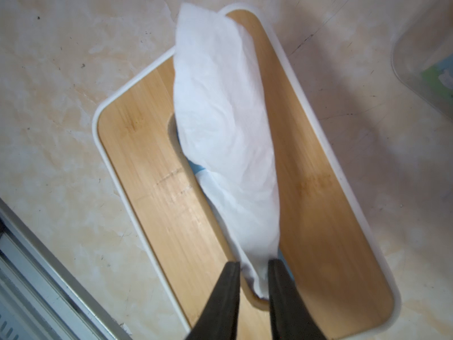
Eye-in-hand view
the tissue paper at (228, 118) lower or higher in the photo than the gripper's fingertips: higher
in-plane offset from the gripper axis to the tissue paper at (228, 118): left: 1.0 centimeters, then up: 7.0 centimeters
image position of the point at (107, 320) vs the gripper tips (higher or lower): lower
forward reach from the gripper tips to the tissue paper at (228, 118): 1.4 centimeters
